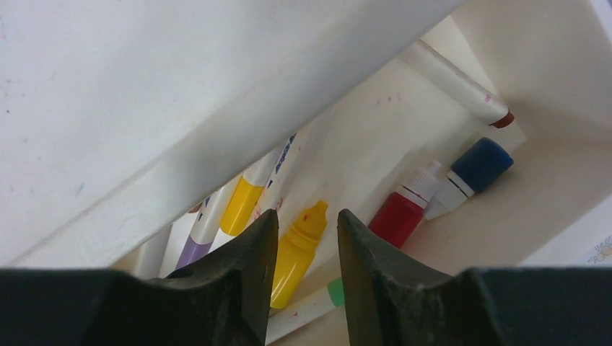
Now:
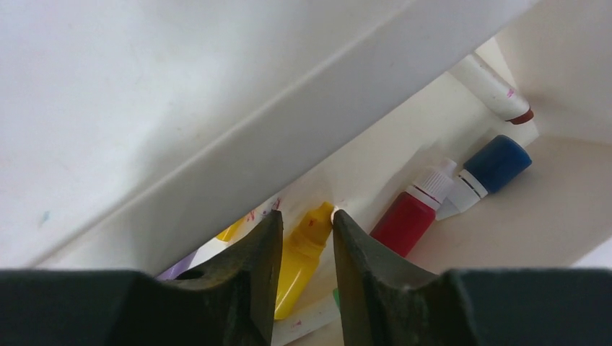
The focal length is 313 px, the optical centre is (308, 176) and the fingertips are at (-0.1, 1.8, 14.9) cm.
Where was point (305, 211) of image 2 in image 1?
[301, 208]
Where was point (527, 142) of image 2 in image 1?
[515, 145]
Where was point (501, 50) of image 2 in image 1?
[478, 61]
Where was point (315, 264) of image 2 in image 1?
[311, 258]
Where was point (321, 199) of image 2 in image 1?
[316, 197]
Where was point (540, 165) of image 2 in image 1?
[526, 165]
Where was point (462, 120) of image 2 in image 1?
[447, 125]
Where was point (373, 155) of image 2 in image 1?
[364, 158]
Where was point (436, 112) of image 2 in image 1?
[421, 118]
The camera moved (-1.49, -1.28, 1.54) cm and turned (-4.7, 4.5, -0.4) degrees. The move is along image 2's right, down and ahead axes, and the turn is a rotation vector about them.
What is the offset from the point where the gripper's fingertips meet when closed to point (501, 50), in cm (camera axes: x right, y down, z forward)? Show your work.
In image 1: (478, 61)
Lens distortion: small
With the camera's turn undone = (478, 61) rotated by (4.7, -4.5, 0.4) degrees = (453, 37)
Shift in x = 453 − 501 = -48 px
Pixels from centre = 453 − 308 = 145 px
Depth = (focal length × move right − pixels from centre × move ahead) / shift = (313 × (-1.49) − 145 × 1.54) / (-48) = (-466.37 − 223.3) / (-48) = -689.67 / (-48) = 14.4 cm
Right of the camera ≈ 9.0 cm
Down from the camera ≈ -5.9 cm
From the fingertips = (right, down, depth) − fingertips = (9.0, -5.9, 14.4) − (-0.1, 1.8, 14.9) = (9.1, -7.7, -0.5) cm
Between the fingers? no
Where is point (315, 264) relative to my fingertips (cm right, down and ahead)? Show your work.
In image 1: (311, 258)
Lens distortion: small
With the camera's turn undone = (311, 258) rotated by (4.7, -4.5, 0.4) degrees = (286, 231)
Shift in y = 231 − 264 = -33 px
Pixels from centre = 231 − 176 = 55 px
Depth = (focal length × move down − pixels from centre × move ahead) / shift = (313 × (-1.28) − 55 × 1.54) / (-33) = (-400.64 − 84.7) / (-33) = -485.34 / (-33) = 14.7 cm
Right of the camera = (x − centre x) × depth / focal length = (315 − 308) × 14.7 / 313 = 0.3 cm
Down from the camera = (y − centre y) × depth / focal length = (264 − 176) × 14.7 / 313 = 4.1 cm
From the fingertips = (right, down, depth) − fingertips = (0.3, 4.1, 14.7) − (-0.1, 1.8, 14.9) = (0.4, 2.3, -0.2) cm
Between the fingers? maybe
